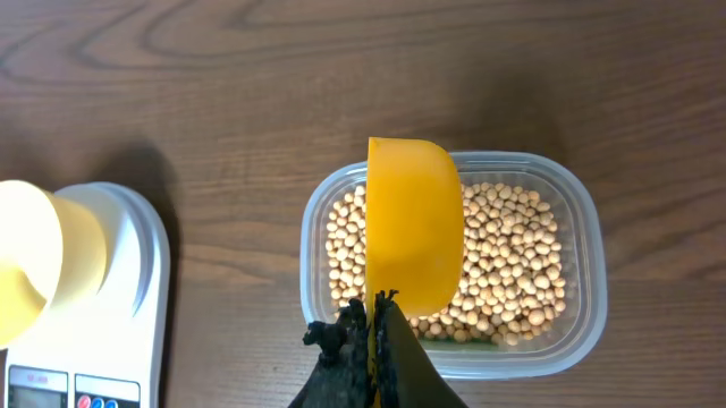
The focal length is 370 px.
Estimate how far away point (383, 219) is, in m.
0.109
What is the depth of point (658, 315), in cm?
22.8
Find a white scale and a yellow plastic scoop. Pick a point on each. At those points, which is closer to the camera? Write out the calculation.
White scale: pixel (84, 358), depth ≈ 30.2 cm
Yellow plastic scoop: pixel (414, 214), depth ≈ 11.1 cm
Compare the depths: 11.1 < 30.2
Closer: yellow plastic scoop
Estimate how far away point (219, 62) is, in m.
0.344
